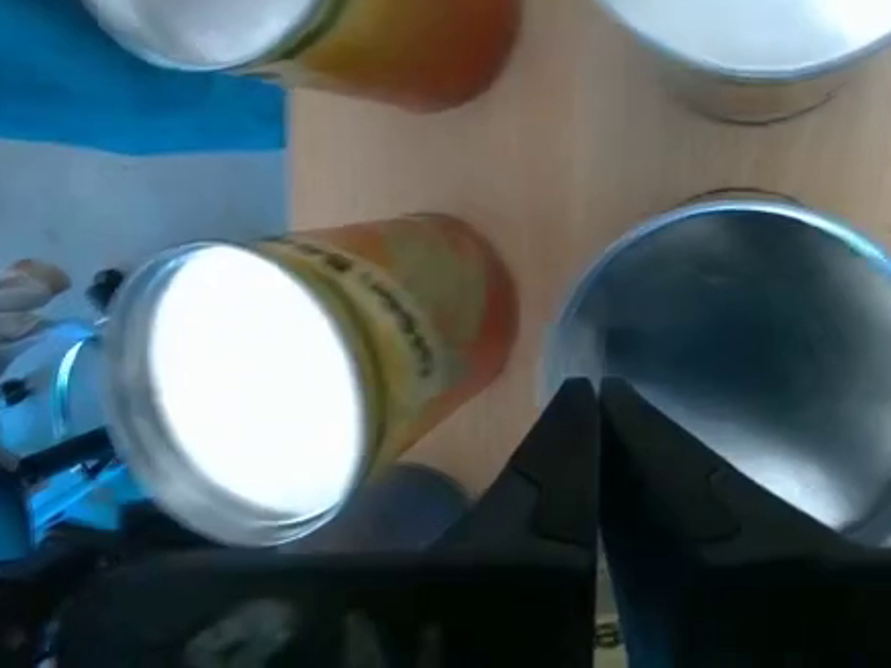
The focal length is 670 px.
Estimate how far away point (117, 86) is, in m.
0.703
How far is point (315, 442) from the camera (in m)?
0.137
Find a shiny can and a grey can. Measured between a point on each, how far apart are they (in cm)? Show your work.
Shiny can: pixel (372, 15), depth ≈ 14.2 cm
Grey can: pixel (765, 11), depth ≈ 10.3 cm
Offset across the image ≈ 7.2 cm
Depth offset = 14.2 − 10.3 = 3.9 cm
Distance = √(offset across the image² + depth offset²) = √(7.2² + 3.9²) = 8.2 cm
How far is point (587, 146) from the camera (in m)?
0.208
